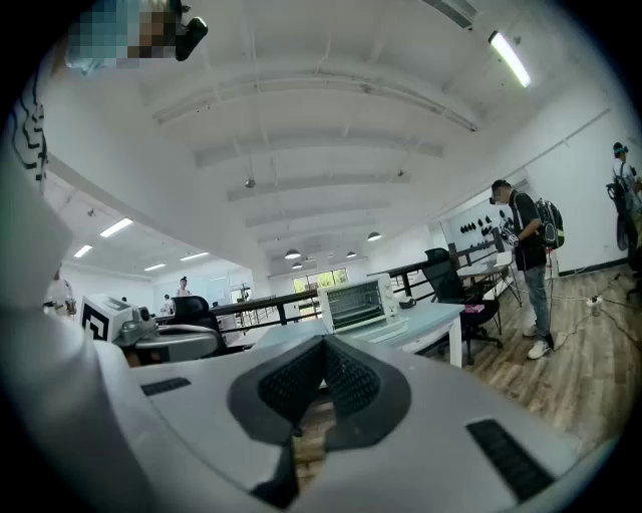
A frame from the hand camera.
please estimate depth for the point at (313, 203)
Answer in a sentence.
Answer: The camera is 4.58 meters from the point at (313, 203).
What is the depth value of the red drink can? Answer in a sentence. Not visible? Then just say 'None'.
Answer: None
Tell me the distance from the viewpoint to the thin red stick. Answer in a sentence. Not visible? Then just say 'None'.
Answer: None
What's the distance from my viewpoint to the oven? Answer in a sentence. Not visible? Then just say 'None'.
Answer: The camera is 1.06 meters from the oven.
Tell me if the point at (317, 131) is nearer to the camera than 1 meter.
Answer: No.
